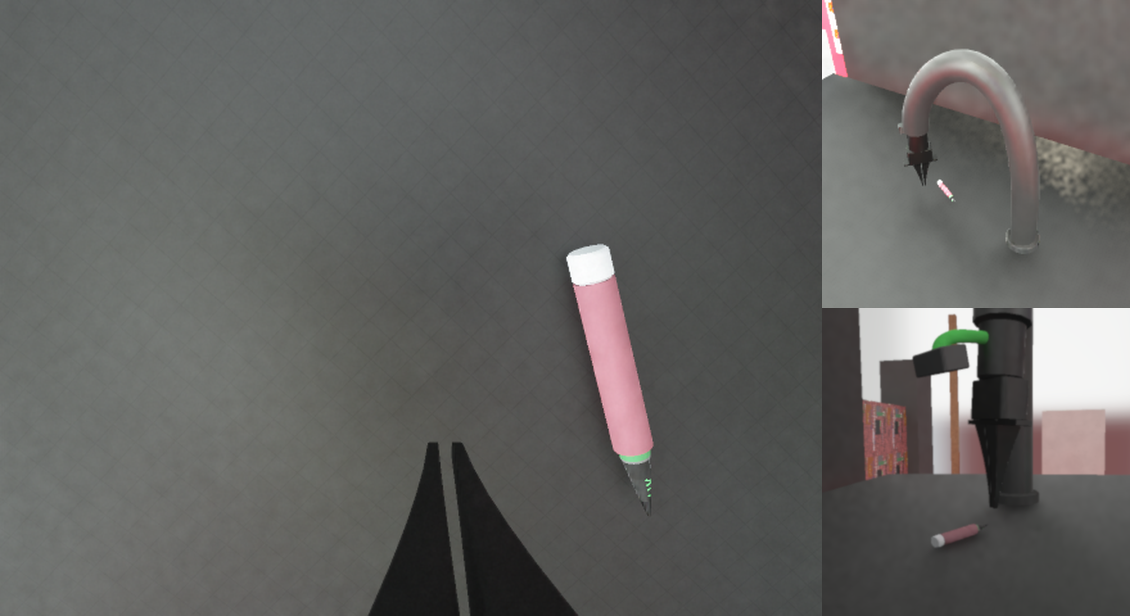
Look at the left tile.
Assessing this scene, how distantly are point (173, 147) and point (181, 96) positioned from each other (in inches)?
0.65

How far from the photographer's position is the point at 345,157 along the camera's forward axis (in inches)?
7.47

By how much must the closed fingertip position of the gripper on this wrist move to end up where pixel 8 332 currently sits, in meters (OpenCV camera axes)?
(-0.152, -0.031, 0.040)

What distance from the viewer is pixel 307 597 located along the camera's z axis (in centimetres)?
22.5

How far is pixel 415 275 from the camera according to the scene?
0.653ft

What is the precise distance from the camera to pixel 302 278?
0.649 ft

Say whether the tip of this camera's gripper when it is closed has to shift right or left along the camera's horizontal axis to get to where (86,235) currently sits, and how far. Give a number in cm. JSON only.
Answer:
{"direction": "left", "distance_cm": 12.1}

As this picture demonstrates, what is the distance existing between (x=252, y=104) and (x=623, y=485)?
7.71 inches

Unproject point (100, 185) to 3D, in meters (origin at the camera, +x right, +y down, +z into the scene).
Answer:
(-0.105, -0.041, 0.189)

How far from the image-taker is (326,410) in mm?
209

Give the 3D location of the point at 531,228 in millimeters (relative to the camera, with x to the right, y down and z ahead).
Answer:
(42, -28, 197)

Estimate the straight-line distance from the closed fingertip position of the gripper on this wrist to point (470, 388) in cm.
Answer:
5.3

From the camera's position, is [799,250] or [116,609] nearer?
[799,250]

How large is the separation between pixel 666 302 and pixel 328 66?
14.4cm

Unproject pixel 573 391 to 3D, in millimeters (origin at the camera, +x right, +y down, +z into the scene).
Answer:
(61, 32, 211)

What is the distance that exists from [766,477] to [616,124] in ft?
0.493

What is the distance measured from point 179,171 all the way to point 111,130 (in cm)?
2.5

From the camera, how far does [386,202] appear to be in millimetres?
193

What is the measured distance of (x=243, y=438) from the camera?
8.26 inches

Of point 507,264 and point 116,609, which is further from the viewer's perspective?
point 116,609

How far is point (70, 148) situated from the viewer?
186 mm

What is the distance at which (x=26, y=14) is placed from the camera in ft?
0.581

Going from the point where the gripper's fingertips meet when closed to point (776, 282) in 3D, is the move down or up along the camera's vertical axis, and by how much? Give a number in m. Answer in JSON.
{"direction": "up", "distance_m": 0.049}

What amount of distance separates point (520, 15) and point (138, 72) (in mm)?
126
